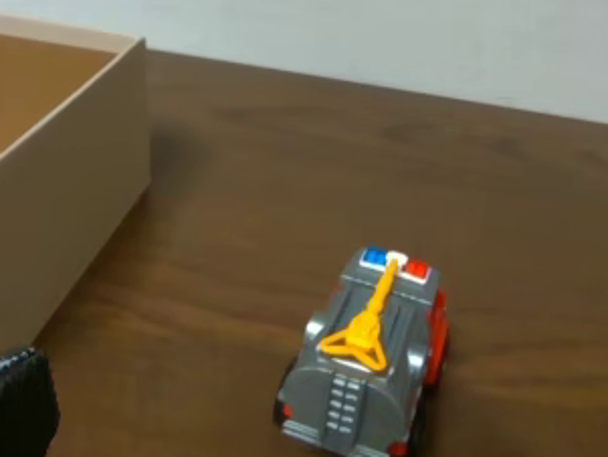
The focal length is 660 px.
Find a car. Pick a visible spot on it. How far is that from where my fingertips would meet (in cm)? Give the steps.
Where the fingertips would meet: at (354, 408), depth ≈ 9.5 cm
Car: at (364, 373), depth ≈ 23.8 cm
Forward = object depth - fingertip depth = 23.8 - 9.5 = 14.3 cm
Right of the fingertips ≈ 0.3 cm
Down from the fingertips ≈ 4.0 cm
Distance = sqrt(forward^2 + right^2 + down^2) = sqrt(14.3^2 + 0.3^2 + 4.0^2) = 14.9 cm
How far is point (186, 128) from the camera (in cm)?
50.4
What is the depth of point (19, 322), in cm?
29.5
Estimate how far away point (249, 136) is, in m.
0.50
